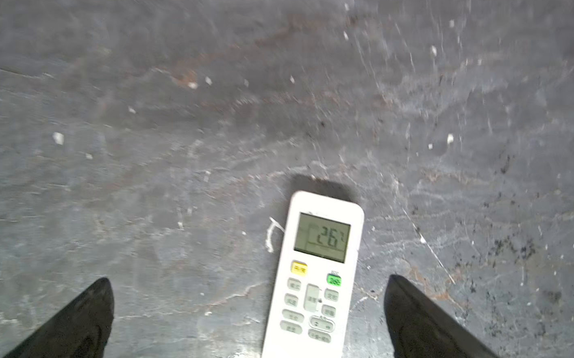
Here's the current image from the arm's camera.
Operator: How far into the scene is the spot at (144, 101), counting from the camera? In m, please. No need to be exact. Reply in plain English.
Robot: 0.22 m.
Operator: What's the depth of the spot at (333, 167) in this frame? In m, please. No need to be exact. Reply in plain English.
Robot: About 0.23 m from the camera.
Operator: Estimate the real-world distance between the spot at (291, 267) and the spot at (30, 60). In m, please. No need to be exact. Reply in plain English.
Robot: 0.29 m or so.
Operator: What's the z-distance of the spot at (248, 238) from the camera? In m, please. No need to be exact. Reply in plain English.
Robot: Estimated at 0.23 m.
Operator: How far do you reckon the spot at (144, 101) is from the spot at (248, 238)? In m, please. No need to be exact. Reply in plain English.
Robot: That's roughly 0.14 m.
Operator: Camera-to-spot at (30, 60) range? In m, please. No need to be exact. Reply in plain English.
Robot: Estimated at 0.22 m.
